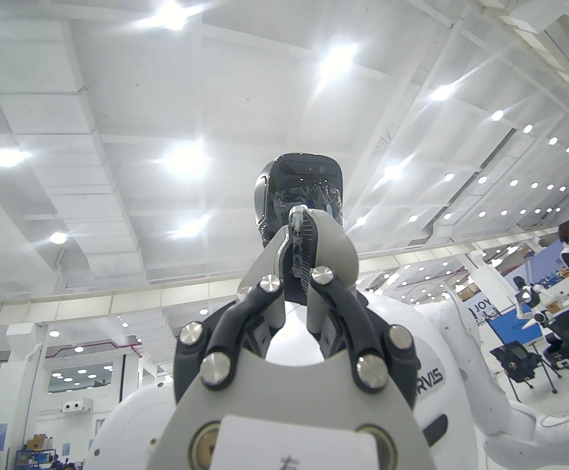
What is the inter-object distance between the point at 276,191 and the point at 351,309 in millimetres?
285

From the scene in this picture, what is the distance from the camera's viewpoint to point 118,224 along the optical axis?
3050mm

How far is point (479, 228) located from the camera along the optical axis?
605.4cm

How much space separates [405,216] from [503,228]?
3911mm

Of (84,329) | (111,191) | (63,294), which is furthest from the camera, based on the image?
(84,329)

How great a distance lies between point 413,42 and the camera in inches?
115.55

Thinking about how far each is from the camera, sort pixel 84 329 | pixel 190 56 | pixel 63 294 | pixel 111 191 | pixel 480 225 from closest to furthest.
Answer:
pixel 190 56 → pixel 111 191 → pixel 63 294 → pixel 84 329 → pixel 480 225

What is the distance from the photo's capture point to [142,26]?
6.964 ft

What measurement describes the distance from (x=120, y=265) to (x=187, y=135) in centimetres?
252.2

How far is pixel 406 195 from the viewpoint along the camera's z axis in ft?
15.450

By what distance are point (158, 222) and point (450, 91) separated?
544.1 centimetres

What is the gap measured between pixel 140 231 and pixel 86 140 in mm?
1689

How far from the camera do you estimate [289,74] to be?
282.1 cm

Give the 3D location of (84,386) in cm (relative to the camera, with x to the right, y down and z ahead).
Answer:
(-489.8, 382.8, 441.1)

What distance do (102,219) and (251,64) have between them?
118.11 inches

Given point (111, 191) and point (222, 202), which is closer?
point (111, 191)

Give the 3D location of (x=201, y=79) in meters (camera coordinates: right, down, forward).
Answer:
(-1.133, -1.823, 2.595)

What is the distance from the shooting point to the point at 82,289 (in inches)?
146.07

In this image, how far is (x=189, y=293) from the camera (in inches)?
162.70

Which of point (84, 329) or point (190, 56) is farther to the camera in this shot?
point (84, 329)

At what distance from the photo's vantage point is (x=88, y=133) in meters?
2.303

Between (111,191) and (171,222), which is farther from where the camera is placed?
(171,222)

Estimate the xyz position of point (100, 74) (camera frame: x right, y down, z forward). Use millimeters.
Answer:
(-2239, -1740, 2258)
